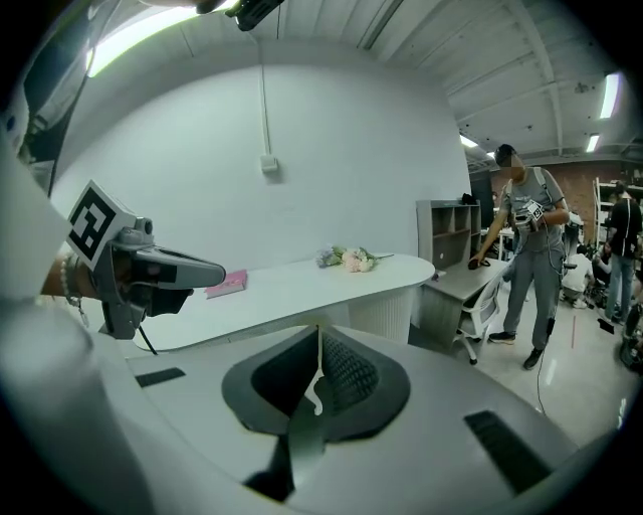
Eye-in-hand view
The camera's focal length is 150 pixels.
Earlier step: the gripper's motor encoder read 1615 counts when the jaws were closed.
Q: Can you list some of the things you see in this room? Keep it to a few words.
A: Flowers, tables, chair, shelves, people
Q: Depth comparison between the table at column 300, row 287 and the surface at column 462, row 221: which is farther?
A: surface at column 462, row 221
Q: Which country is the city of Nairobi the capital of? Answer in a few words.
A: Kenya
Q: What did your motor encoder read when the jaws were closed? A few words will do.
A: 1615 counts
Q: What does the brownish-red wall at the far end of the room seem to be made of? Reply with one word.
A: Brick
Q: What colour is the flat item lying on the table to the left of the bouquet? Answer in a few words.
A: It's pink
